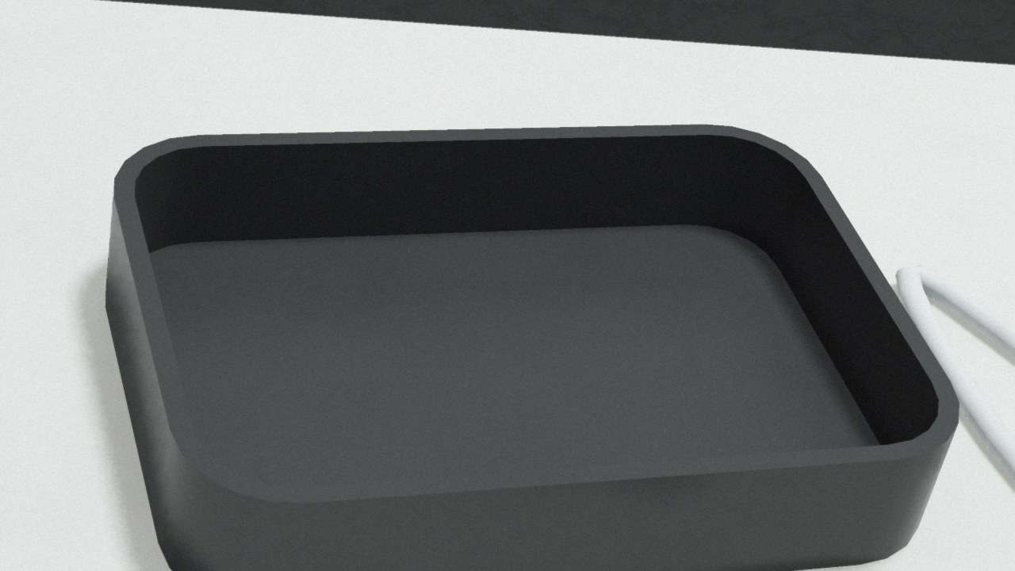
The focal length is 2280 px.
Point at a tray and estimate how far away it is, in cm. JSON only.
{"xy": [514, 354], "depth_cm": 46.1}
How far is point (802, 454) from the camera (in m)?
0.414
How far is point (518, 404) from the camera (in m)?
0.449
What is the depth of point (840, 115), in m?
0.560
